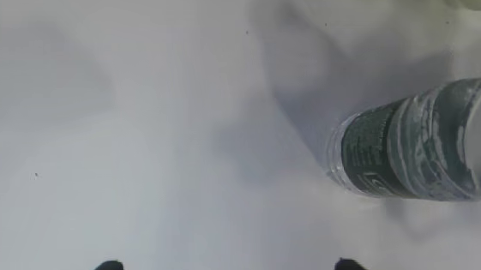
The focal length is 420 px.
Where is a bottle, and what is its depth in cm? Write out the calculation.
Position in the image: (423, 146)
Opposite edges: (411, 97), (411, 197)
Apparent size = 197 - 97 = 100 px
Real size ≈ 5.0 cm
Depth = focal length × real size / apparent size = 420 × 5.0 / 100 = 21.0 cm
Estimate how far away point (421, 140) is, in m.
0.193
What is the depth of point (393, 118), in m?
0.215
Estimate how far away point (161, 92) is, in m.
0.274
